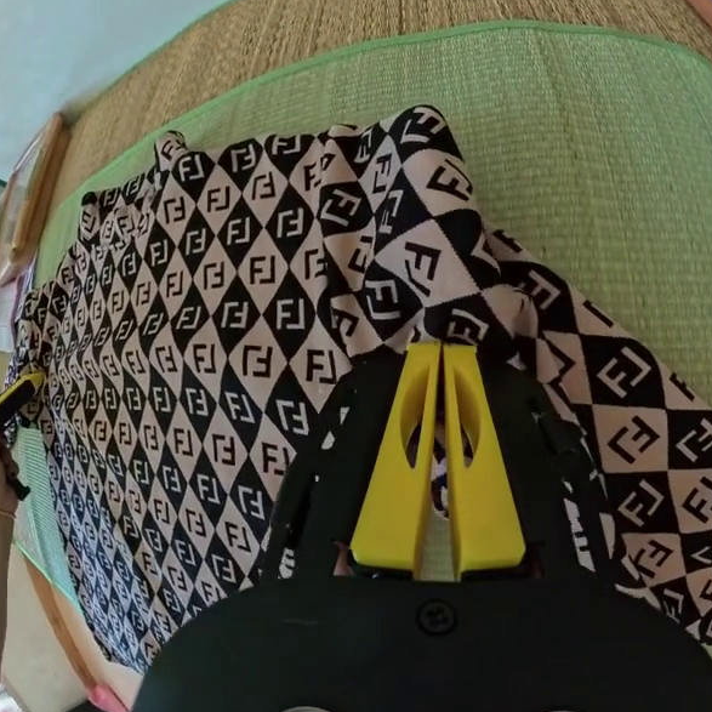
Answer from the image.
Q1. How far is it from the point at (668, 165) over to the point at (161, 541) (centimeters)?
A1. ~47 cm

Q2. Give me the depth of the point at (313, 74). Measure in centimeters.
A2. 23 cm, roughly.

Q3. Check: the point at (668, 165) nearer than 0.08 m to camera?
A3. No

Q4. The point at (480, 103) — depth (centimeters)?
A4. About 17 cm from the camera.

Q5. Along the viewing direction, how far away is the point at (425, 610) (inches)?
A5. About 2 in from the camera.

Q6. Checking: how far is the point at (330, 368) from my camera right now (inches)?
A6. The point at (330, 368) sits about 8 in away.

